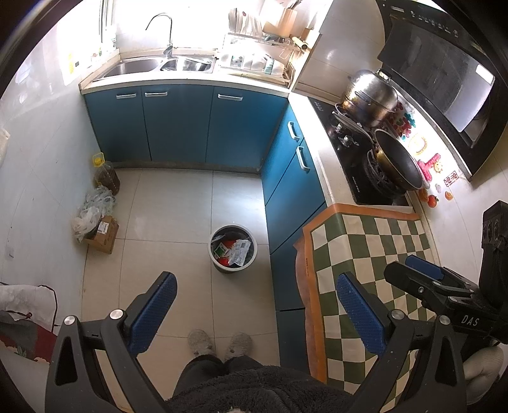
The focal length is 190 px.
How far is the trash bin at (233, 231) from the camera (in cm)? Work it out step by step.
Actual span ≈ 24.1 cm
Edges: (224, 226), (241, 269)
Span in pixels = √((241 − 224)² + (269 − 226)²) = 46 px
Depth = focal length × actual span ÷ span in pixels = 190 × 24.1 ÷ 46 = 99.5 cm
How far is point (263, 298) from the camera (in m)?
1.078
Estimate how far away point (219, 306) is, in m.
0.995
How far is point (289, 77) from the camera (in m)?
0.863
